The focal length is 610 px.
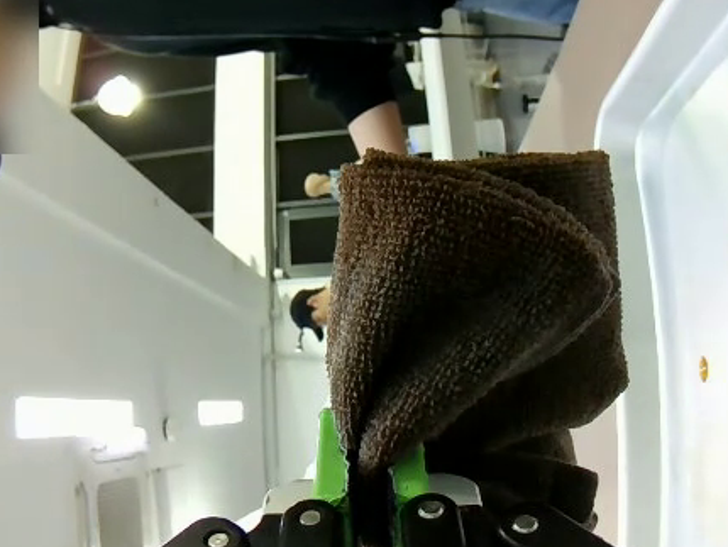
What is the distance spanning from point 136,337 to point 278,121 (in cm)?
263.0

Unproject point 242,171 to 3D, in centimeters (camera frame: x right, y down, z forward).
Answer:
(-99.6, -83.5, 498.5)

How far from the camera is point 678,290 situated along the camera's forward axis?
33.0 centimetres

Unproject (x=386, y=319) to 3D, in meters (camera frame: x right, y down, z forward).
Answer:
(0.004, 0.008, 0.114)

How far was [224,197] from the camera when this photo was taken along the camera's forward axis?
4.961 meters

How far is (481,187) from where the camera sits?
108mm

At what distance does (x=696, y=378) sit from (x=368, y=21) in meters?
0.484

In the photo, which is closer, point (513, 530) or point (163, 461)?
point (513, 530)

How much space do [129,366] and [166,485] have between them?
751mm

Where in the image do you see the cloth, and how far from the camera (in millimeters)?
(483, 288), 112 millimeters

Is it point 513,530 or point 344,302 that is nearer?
point 513,530

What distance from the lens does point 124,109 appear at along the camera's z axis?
4.488m

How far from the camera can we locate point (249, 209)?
4.980 m

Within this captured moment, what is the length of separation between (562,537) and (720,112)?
0.249 metres

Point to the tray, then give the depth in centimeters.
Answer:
(652, 180), 35.5 centimeters

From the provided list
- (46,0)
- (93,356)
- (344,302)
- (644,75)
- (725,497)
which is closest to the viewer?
(344,302)

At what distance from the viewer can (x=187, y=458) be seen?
3582 millimetres

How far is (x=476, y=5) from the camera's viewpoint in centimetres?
63.3

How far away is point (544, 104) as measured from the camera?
630 millimetres
